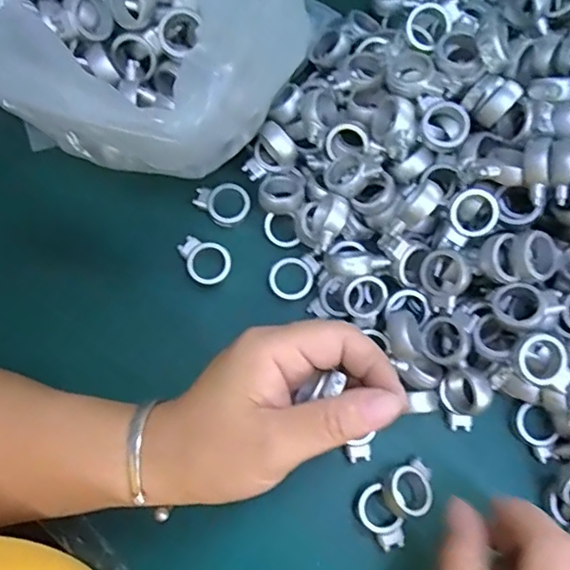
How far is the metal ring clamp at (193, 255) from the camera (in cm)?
32.4
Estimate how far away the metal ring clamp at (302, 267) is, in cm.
32.5
